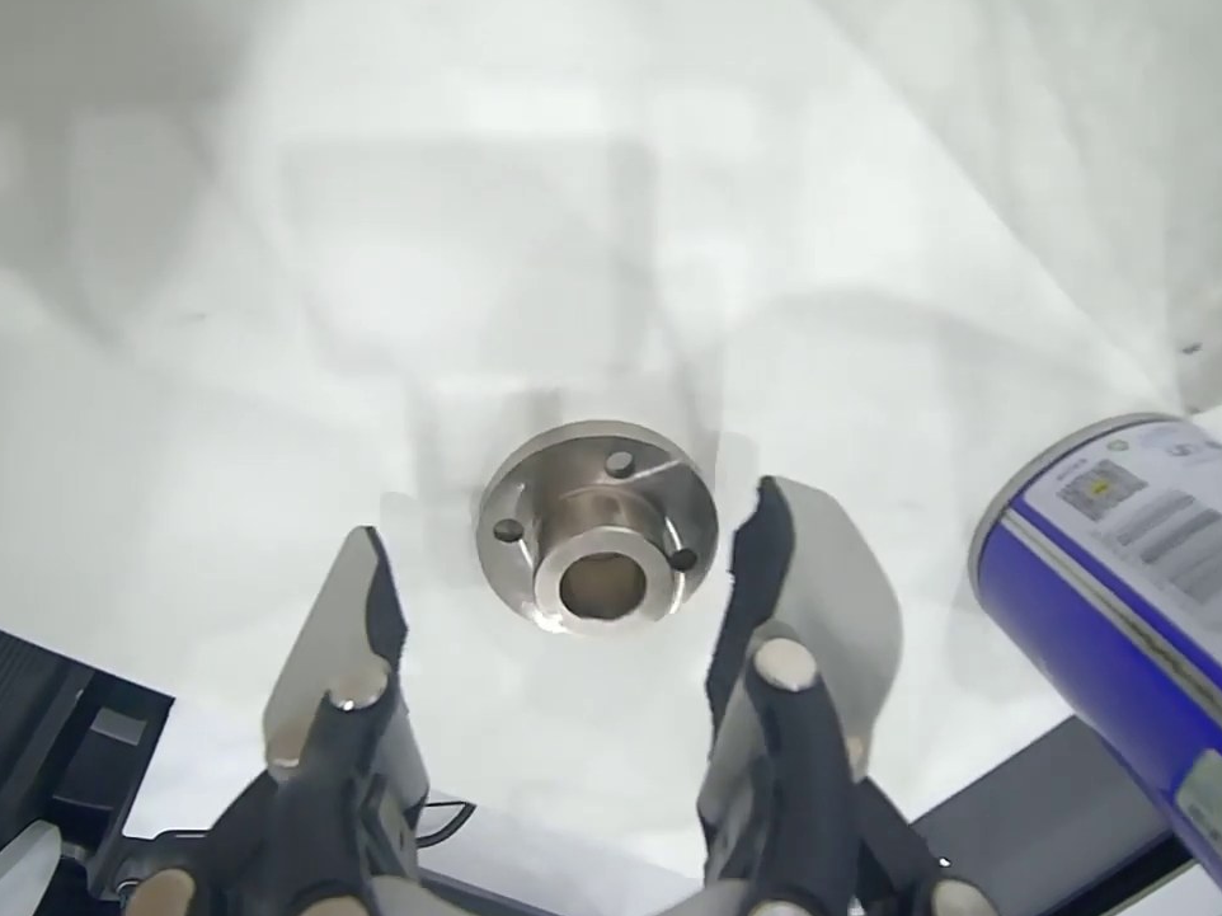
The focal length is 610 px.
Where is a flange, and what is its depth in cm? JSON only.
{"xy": [597, 549], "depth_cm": 12.5}
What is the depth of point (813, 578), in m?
0.094
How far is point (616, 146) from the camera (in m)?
0.104
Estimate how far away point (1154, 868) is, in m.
0.607
